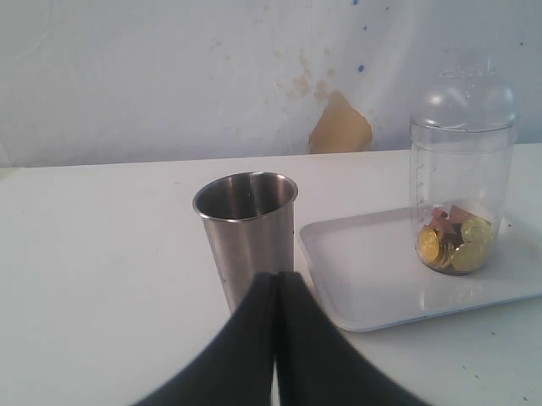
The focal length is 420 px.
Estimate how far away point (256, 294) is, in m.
0.099
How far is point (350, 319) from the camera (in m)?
0.364
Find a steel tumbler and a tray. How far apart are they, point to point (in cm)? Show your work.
Steel tumbler: at (246, 233), depth: about 30.5 cm
Tray: at (373, 280), depth: about 40.6 cm
Offset in the image plane: about 13.1 cm
Depth offset = 40.6 - 30.5 = 10.1 cm
Distance = sqrt(offset in the image plane^2 + depth offset^2) = sqrt(13.1^2 + 10.1^2) = 16.5 cm
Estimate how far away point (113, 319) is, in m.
0.384
